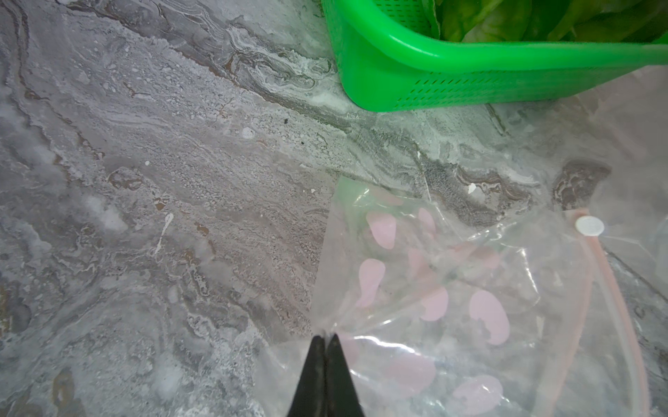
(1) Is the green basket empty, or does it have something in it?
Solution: It has something in it
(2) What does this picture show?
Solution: A clear plastic bag with pink spots lies on a grey marbled surface near a green basket holding something leafy and green, with dark gripper tips at the bottom edge.
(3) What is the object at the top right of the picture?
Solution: A green plastic basket
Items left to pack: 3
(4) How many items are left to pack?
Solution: There are 3 items left to pack.
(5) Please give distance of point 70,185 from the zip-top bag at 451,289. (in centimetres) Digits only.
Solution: 29.6
